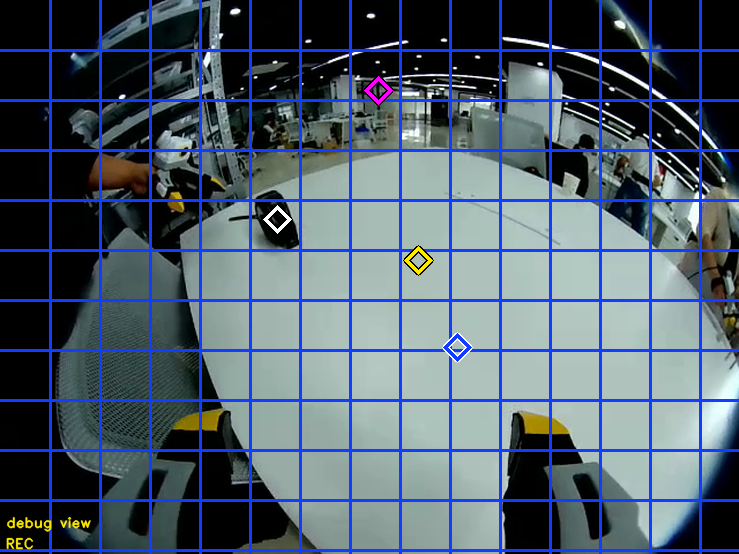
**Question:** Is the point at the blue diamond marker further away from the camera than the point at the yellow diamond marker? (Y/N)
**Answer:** N

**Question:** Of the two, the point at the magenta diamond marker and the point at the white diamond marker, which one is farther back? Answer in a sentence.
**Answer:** Of the point at the magenta diamond marker and the point at the white diamond marker, the one sitting further away is the point at the magenta diamond marker.

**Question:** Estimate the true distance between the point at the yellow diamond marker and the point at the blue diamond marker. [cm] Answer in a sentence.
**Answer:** The distance from the point at the yellow diamond marker to the point at the blue diamond marker is 15.1 centimeters.

